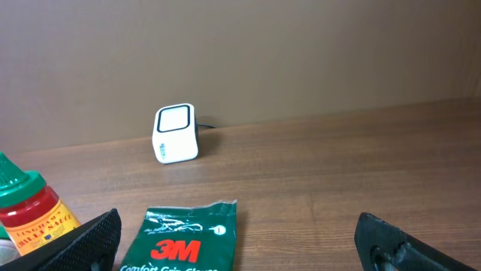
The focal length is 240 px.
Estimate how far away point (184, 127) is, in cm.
51.0
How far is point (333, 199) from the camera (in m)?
0.35
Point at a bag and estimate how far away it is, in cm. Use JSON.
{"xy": [184, 242], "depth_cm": 30.3}
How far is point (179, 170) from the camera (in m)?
0.49
